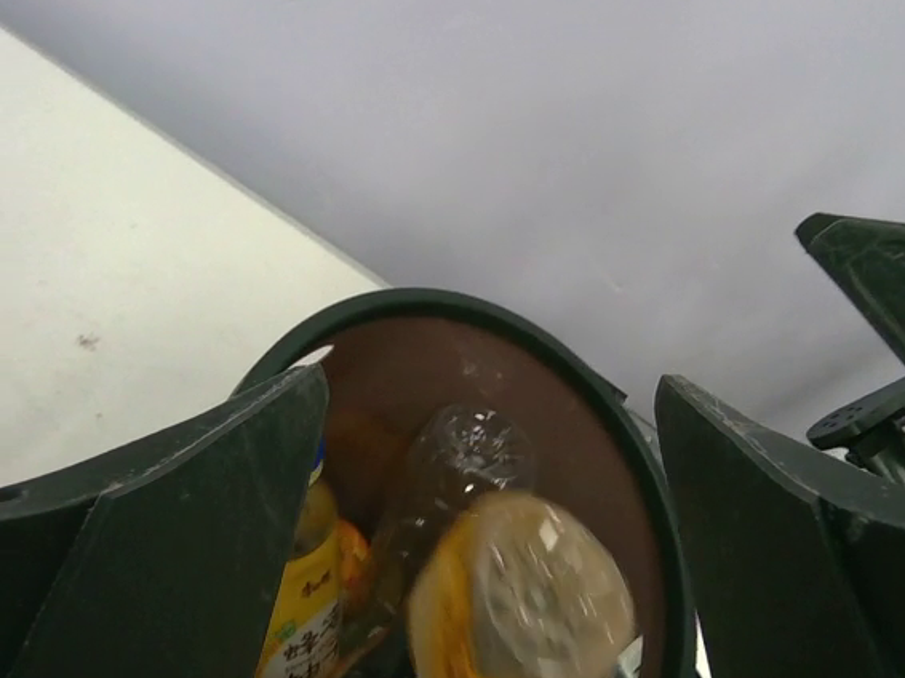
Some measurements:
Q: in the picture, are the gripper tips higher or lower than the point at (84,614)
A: higher
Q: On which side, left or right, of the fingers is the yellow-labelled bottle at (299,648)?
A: left
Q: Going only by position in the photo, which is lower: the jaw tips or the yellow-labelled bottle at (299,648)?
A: the yellow-labelled bottle at (299,648)
